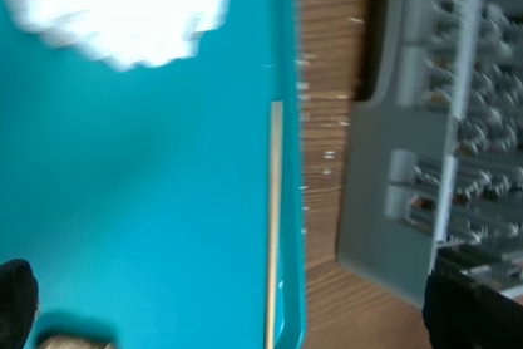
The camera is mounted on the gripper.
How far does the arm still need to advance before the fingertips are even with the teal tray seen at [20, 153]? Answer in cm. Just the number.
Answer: 16.9
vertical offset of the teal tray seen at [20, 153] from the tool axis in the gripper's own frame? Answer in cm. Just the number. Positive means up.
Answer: -5.7
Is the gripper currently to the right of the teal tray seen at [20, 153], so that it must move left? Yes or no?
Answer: Yes
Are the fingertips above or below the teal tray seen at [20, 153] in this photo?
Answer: Below
